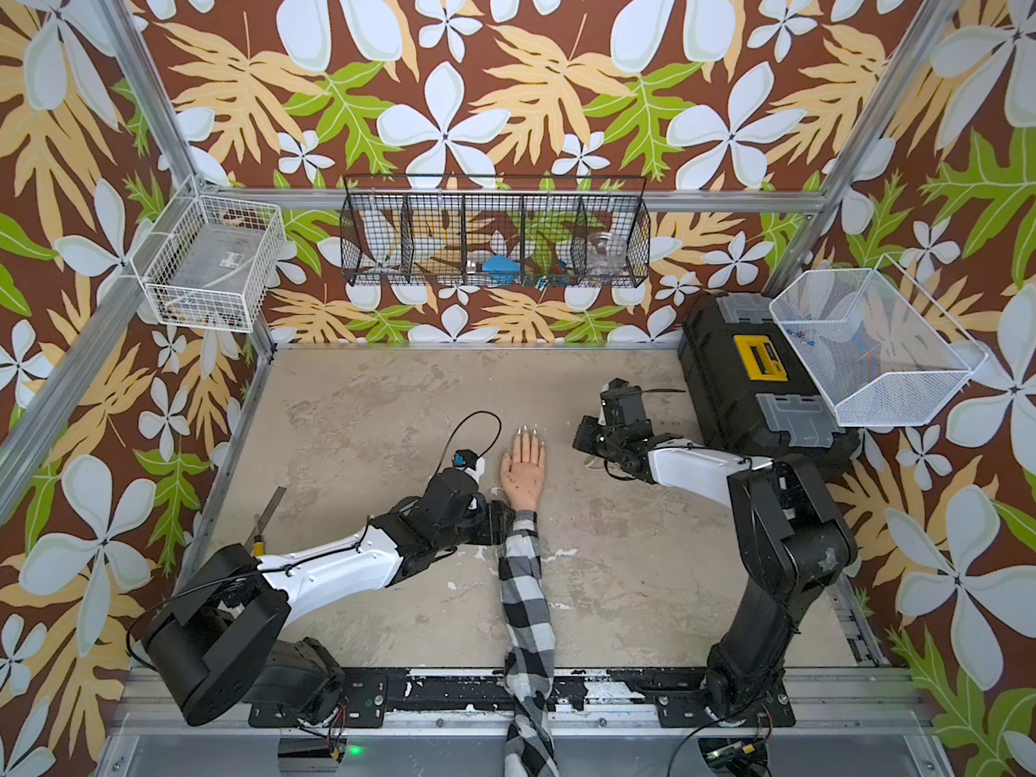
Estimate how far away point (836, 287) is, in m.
0.952
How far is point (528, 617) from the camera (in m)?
0.798
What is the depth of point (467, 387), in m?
1.163
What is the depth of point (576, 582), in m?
0.877
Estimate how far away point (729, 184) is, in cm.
94.7
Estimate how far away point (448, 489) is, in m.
0.658
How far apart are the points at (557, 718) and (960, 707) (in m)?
0.556
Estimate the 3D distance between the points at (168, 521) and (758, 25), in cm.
125.5
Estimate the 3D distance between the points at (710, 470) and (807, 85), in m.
0.688
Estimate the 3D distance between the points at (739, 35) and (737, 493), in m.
0.706
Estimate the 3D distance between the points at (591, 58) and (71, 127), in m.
0.751
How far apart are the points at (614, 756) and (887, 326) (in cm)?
79.8
